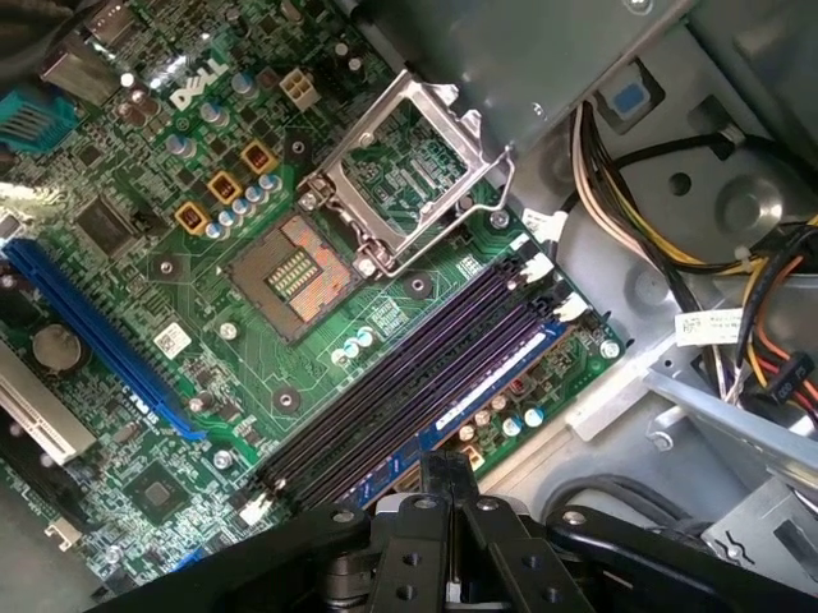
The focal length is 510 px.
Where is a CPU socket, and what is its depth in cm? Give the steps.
Pixel: (297, 273)
Endpoints: (258, 238), (326, 313)
Apparent size = sqrt((326 - 258)^2 + (313 - 238)^2) = 101 px
Physical size: about 4.2 cm
Distance from the camera = focal length * physical size / apparent size = 510 * 4.2 / 101 = 21.2 cm
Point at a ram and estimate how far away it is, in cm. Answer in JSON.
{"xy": [492, 385], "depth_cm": 18.6}
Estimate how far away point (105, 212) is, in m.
0.209
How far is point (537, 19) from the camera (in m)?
0.109
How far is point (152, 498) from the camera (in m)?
0.222
